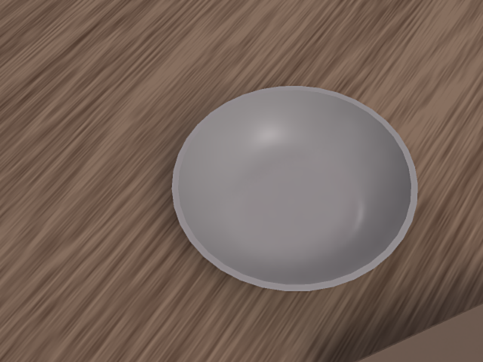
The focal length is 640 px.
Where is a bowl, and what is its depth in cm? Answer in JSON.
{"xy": [294, 188], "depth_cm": 32.9}
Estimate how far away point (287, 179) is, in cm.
33.2
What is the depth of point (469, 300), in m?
0.296
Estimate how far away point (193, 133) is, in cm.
32.1
